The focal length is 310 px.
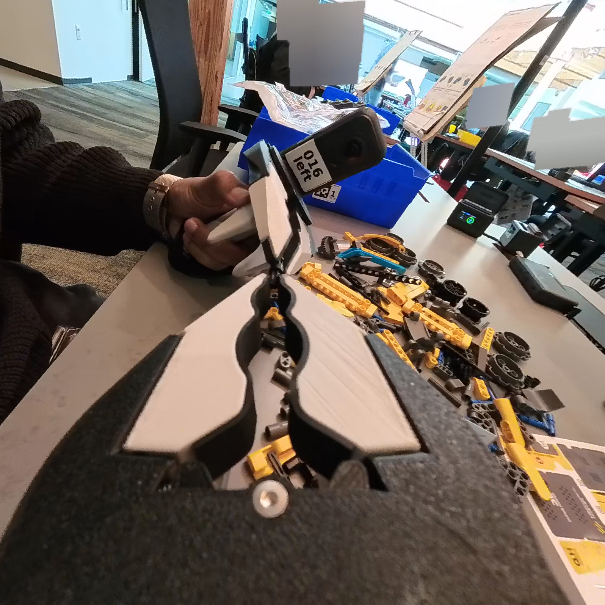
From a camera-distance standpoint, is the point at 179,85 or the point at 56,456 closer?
the point at 56,456

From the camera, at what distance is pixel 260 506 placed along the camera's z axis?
52 millimetres

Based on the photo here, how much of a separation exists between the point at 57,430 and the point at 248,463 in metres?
0.103

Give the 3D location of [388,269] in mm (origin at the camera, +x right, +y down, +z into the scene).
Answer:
(105, -41, 393)

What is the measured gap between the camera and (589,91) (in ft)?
17.286

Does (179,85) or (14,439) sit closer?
(14,439)

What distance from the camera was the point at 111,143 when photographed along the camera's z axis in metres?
2.323

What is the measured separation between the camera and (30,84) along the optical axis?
278.2cm

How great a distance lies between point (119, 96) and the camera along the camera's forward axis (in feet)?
11.247

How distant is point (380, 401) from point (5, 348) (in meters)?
0.244

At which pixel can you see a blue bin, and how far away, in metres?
[367, 187], 0.499 metres

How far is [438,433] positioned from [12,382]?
9.64 inches

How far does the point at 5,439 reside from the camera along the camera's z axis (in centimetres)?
13.9

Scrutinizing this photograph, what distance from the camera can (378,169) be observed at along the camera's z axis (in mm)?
480

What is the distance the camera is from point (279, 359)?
0.232m

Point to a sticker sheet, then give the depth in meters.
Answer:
(591,494), 0.244 meters

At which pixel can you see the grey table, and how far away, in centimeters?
(135, 317), 22.2 centimeters

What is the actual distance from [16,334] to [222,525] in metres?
0.245

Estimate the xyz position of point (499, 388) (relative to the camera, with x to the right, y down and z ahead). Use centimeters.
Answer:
(18.1, 8.0, 29.9)

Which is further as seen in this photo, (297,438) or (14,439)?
(14,439)
